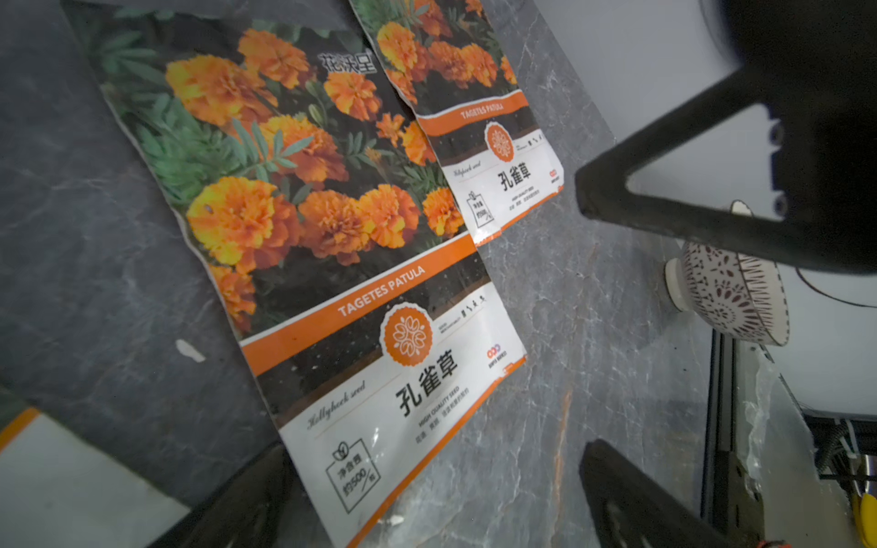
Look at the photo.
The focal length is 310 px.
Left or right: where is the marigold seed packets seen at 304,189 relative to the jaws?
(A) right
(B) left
B
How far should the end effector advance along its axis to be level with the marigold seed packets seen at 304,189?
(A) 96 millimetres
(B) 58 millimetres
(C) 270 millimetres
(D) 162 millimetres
B
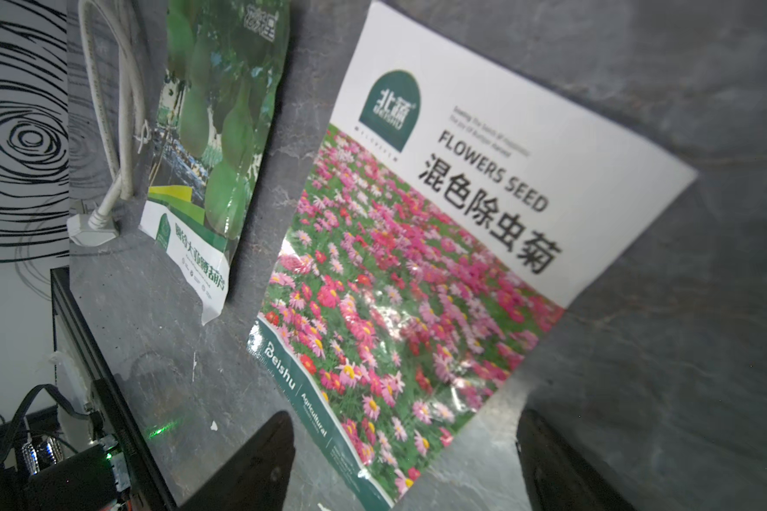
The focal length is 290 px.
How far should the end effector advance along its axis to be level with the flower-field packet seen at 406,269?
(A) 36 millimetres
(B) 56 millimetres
A
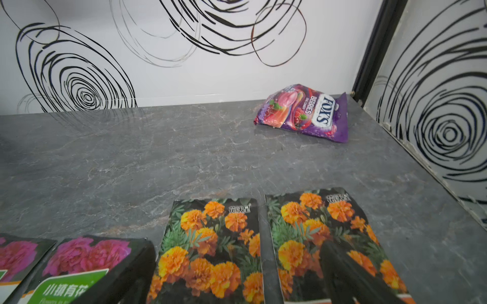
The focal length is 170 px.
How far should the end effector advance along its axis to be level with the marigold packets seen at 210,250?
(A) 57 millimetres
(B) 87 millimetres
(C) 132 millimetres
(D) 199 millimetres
A
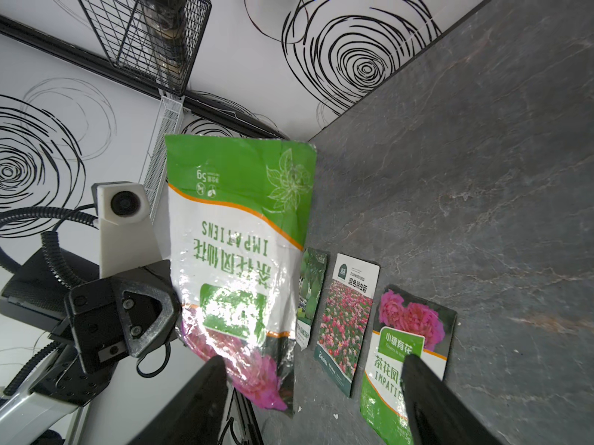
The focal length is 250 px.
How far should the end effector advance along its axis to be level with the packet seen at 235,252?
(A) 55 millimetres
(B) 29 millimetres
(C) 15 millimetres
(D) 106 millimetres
A
